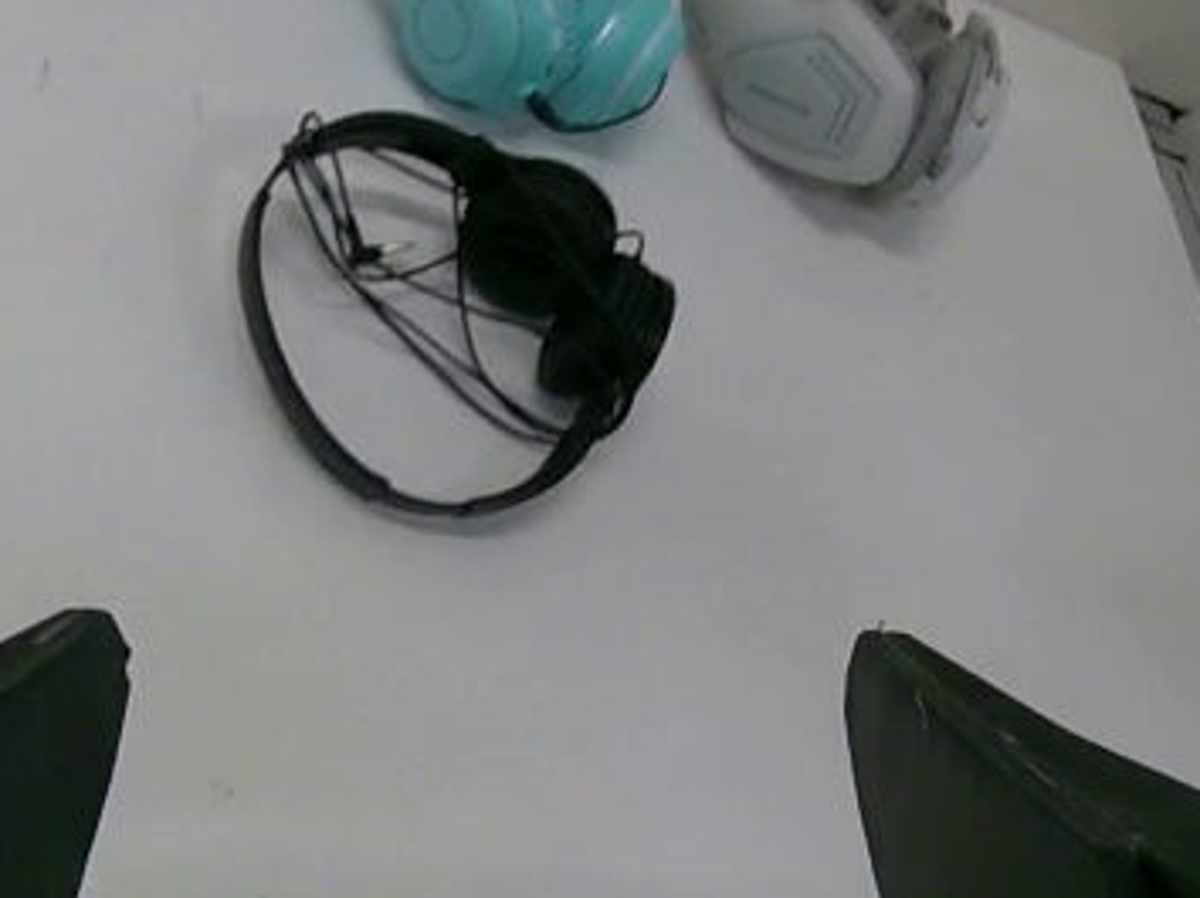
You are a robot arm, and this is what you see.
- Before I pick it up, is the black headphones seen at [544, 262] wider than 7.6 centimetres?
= yes
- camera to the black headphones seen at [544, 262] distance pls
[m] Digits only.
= 0.577
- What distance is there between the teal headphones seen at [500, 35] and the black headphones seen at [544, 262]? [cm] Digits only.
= 11.0
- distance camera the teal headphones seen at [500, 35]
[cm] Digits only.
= 59.8
